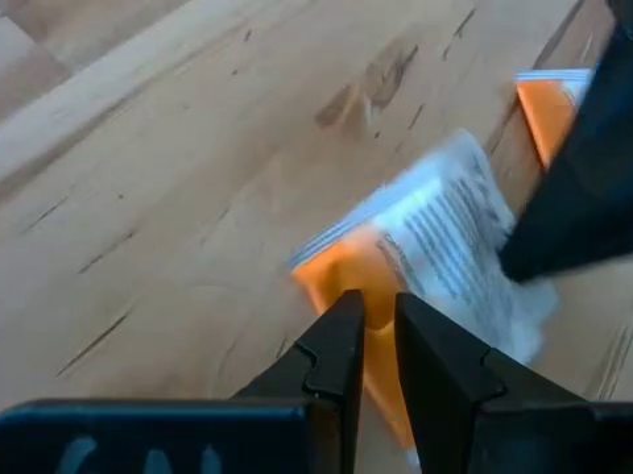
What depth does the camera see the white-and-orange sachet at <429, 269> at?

Close to 11.5 cm.

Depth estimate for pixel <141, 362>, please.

That's 9.0 cm.

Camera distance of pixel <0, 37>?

9.2 cm or so.

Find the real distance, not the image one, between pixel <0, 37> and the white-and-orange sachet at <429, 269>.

My estimate is 11.0 cm.

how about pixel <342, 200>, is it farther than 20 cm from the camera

nope

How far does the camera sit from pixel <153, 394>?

Its depth is about 8.9 cm.

